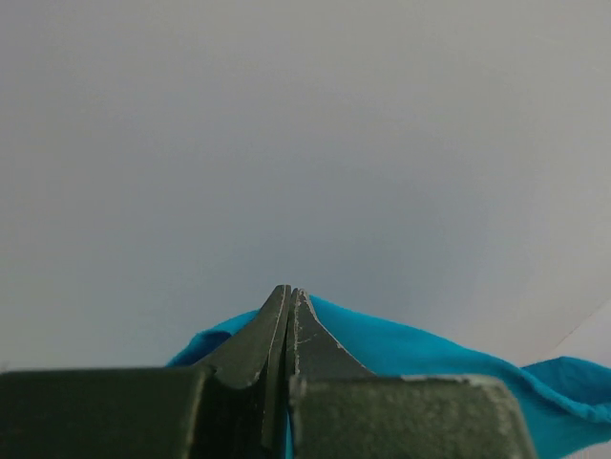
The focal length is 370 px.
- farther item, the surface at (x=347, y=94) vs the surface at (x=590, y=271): The surface at (x=590, y=271).
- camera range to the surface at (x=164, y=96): 242 mm.
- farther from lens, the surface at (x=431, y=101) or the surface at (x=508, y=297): The surface at (x=508, y=297).
